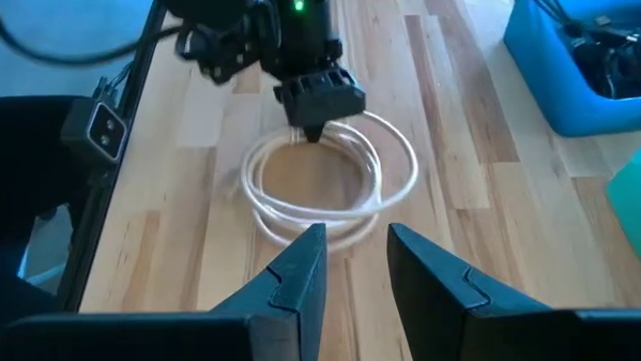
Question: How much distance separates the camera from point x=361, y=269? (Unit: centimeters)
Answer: 30.2 cm.

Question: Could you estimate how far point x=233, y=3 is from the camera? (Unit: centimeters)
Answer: 19.7 cm.

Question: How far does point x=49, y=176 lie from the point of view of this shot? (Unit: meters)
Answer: 0.369 m.

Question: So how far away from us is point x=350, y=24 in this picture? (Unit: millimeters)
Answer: 453 mm.

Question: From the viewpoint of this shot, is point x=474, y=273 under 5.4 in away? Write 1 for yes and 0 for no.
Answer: 1

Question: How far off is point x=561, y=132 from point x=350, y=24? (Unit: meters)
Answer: 0.283 m.

